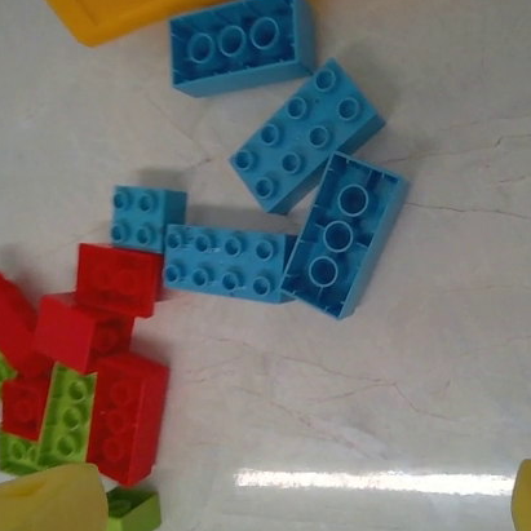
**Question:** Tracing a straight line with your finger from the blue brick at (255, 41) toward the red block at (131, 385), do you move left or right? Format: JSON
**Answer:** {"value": "left"}

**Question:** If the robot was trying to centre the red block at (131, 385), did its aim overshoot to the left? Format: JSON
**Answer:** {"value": "no"}

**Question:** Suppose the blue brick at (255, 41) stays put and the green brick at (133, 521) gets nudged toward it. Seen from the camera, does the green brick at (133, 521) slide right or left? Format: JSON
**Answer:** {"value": "right"}

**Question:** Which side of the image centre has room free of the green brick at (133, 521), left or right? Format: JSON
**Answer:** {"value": "right"}

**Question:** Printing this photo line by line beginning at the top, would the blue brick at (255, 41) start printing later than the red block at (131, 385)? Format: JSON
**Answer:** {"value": "no"}

